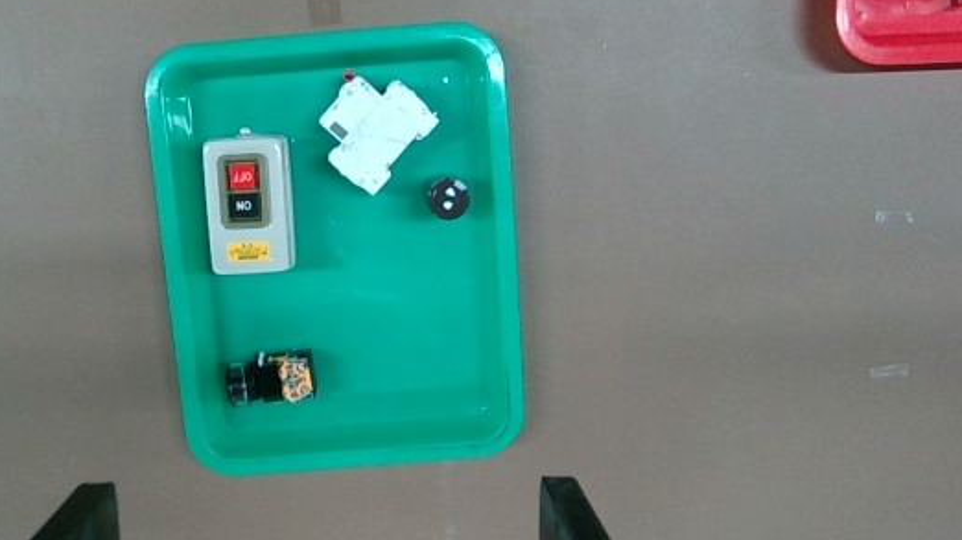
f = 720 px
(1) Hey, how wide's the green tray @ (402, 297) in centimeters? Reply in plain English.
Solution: Maybe 26.1 cm.
